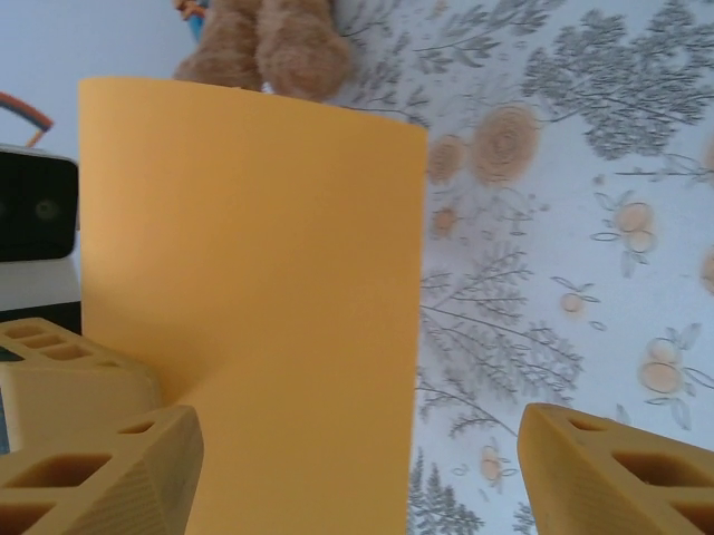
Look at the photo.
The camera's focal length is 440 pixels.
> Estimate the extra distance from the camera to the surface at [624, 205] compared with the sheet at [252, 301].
Roughly 5.2 centimeters.
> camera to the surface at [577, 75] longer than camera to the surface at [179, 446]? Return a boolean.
True
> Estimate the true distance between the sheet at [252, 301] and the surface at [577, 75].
Roughly 17.4 centimeters.
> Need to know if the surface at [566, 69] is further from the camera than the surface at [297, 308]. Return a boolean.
True
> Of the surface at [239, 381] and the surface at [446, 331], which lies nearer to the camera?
The surface at [239, 381].
